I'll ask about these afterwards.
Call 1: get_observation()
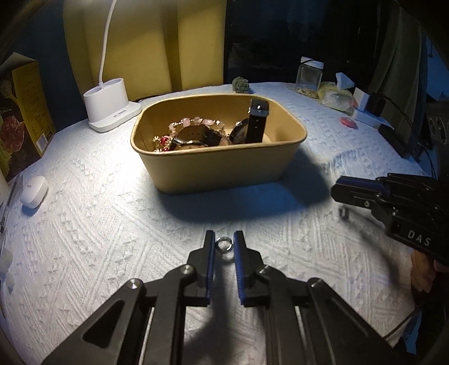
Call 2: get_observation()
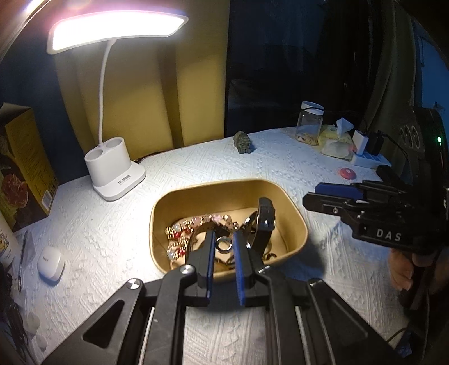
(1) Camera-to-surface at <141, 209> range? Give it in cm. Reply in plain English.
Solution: Somewhere near 25.6 cm.
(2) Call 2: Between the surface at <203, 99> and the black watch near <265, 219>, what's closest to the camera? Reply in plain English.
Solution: The black watch near <265, 219>, I think.
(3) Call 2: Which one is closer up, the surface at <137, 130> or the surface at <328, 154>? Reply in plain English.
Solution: The surface at <137, 130>.
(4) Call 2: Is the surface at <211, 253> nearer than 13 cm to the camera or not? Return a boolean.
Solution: True
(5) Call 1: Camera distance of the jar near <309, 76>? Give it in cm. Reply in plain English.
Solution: Looks like 34.3 cm.
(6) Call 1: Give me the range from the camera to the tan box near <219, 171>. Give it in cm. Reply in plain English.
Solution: The depth is 14.2 cm.
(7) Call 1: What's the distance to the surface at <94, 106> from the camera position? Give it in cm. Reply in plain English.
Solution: About 22.5 cm.
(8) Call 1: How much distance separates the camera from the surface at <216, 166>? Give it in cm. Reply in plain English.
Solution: Roughly 13.5 cm.
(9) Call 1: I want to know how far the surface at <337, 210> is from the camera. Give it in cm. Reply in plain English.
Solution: 15.5 cm.
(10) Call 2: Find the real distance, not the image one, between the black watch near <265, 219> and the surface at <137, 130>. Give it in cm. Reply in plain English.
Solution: Somewhere around 32.2 cm.
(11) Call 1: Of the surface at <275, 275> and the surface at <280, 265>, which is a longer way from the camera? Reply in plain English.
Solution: It would be the surface at <280, 265>.
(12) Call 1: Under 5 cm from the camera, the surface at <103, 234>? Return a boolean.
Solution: False
